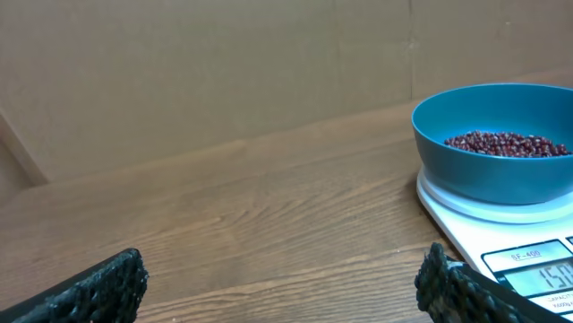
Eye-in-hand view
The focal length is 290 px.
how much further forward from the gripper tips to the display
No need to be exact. Approx. 0.09 metres
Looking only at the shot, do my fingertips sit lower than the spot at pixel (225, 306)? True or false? False
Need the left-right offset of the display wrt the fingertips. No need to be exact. Right 0.20 metres
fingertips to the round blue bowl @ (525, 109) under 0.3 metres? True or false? False
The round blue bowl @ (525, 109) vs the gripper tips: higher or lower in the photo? Higher
